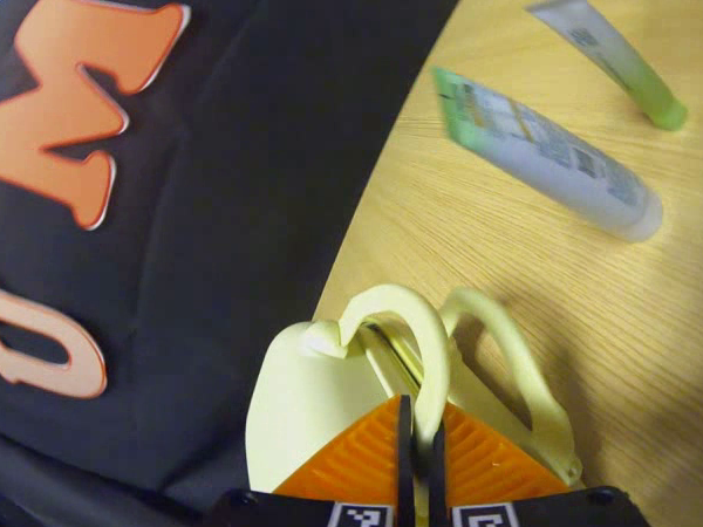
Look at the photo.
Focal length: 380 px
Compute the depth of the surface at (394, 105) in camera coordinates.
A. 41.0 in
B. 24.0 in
B.
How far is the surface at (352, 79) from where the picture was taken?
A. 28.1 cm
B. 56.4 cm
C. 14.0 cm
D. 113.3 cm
B.
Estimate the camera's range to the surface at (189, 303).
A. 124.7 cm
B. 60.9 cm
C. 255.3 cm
B.
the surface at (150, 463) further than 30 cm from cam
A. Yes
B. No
A.
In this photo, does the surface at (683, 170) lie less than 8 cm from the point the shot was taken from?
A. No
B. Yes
A.
